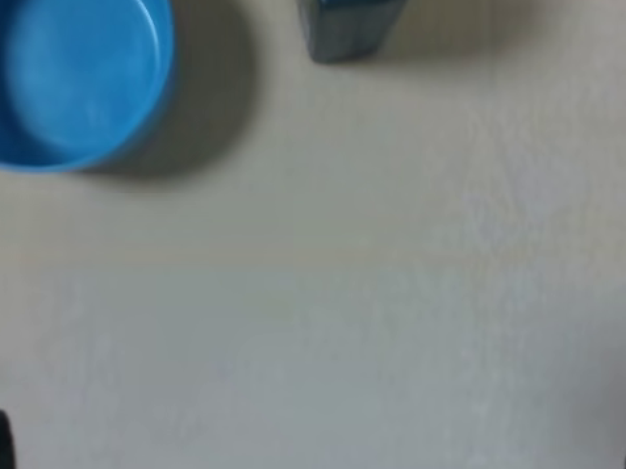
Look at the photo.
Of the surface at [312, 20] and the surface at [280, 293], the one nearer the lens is the surface at [312, 20].
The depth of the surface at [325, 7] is 11.2 inches.
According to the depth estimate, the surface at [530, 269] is 15.6 inches from the camera.
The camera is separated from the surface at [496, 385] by 15.6 inches.
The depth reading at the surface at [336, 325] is 15.5 inches.
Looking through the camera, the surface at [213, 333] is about 15.3 inches away.
